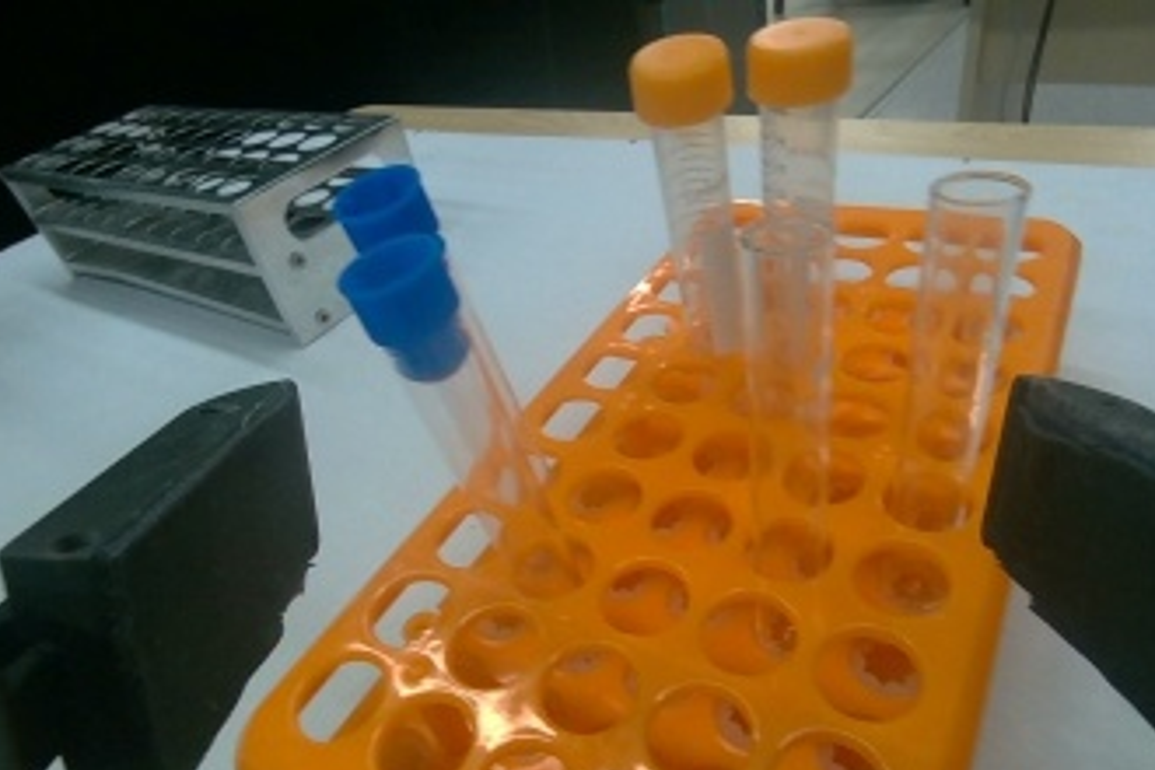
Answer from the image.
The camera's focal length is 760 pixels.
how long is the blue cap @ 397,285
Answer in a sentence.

The object referred to as the blue cap @ 397,285 is roughly 0.9 in long.

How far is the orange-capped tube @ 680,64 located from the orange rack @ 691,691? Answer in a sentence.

The Euclidean distance from the orange-capped tube @ 680,64 to the orange rack @ 691,691 measures 4.9 in.

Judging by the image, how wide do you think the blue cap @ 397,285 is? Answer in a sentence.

The estimated width of the blue cap @ 397,285 is 0.6 in.

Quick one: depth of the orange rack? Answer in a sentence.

Measured from the camera, the orange rack is 5.4 in away.

